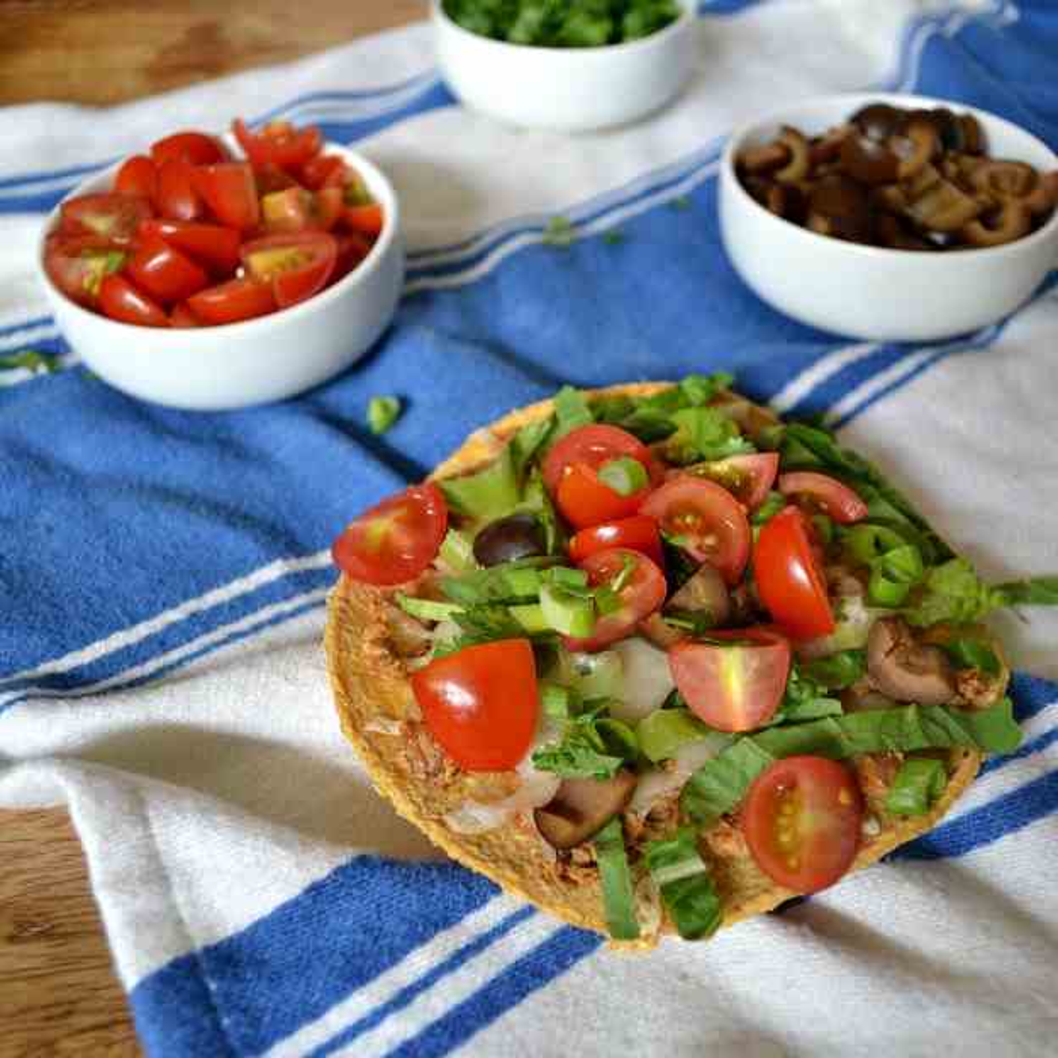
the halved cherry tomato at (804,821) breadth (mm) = 22
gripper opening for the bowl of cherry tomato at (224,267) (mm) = 87
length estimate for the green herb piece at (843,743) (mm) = 64
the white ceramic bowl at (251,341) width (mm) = 77
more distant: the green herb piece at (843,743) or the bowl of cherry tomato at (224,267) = bowl of cherry tomato
